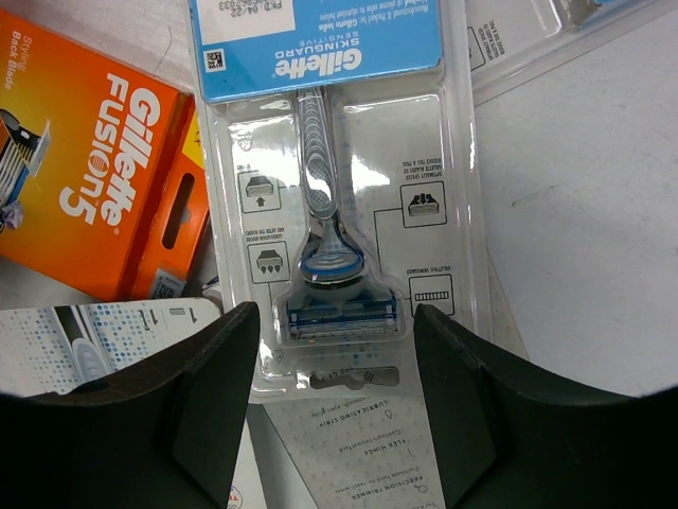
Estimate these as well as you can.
Q: Which lies at a shorter distance from the camera: point x=273, y=484 or point x=352, y=417? Reply in plain English.
A: Pretty sure it's point x=352, y=417.
Q: What's the range from the camera to point x=509, y=119? Reply in plain English.
A: The depth is 17.7cm.
Q: Point x=273, y=484 to point x=509, y=119, how far? Reply in plain English.
A: Estimated: 21.3cm.
